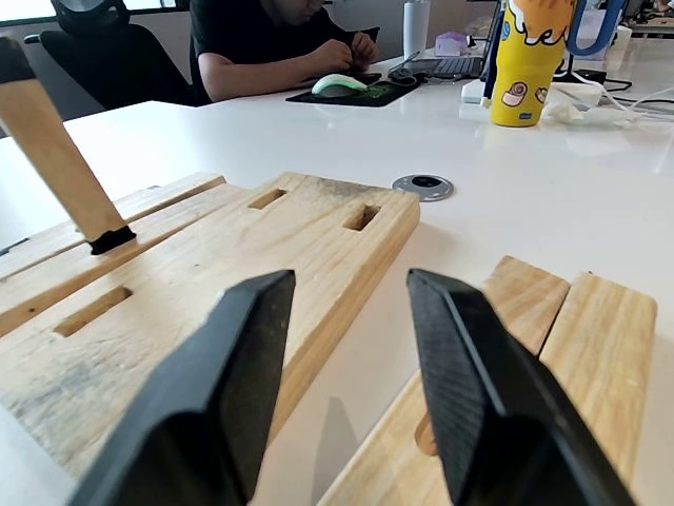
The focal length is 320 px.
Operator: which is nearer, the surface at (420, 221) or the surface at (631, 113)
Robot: the surface at (420, 221)
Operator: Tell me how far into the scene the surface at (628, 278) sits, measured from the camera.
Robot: 194 millimetres
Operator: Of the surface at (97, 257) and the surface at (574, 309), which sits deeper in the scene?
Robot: the surface at (97, 257)
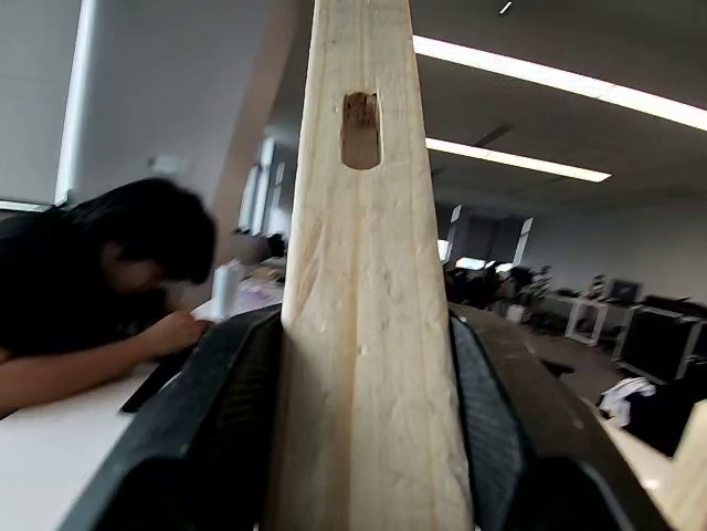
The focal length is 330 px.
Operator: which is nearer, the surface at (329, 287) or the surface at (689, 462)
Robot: the surface at (329, 287)
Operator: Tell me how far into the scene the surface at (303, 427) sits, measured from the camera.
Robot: 69 millimetres
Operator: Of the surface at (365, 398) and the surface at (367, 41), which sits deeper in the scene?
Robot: the surface at (367, 41)
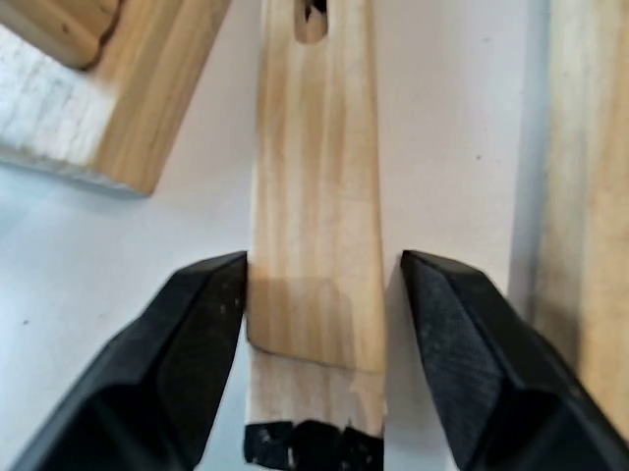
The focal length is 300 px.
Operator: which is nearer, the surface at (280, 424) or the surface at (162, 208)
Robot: the surface at (280, 424)
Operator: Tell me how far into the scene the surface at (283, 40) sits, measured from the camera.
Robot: 100 millimetres
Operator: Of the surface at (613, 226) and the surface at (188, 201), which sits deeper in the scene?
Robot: the surface at (188, 201)
